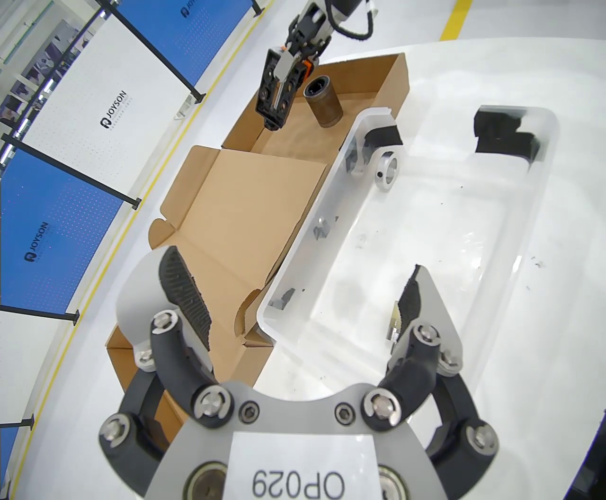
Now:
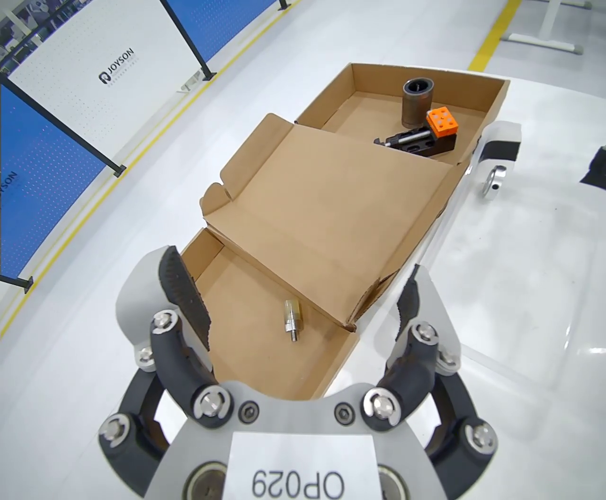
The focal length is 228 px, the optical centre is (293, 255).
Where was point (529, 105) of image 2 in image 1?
[444, 69]
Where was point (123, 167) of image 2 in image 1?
[138, 200]
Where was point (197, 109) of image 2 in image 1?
[193, 132]
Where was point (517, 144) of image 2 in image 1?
[394, 127]
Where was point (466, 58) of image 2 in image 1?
[441, 19]
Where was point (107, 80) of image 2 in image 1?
[108, 125]
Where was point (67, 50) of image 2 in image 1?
[67, 106]
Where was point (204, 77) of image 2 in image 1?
[196, 100]
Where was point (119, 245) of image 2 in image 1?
hidden
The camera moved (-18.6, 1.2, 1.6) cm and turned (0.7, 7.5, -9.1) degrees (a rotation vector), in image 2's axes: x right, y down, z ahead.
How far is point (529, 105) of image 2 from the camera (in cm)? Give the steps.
Match in image 1: (444, 69)
Lens distortion: too large to triangulate
Depth by eye ≈ 37.4 cm
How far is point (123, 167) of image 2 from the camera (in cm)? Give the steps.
Match in image 1: (138, 200)
Lens distortion: too large to triangulate
Depth by eye ≈ 219.6 cm
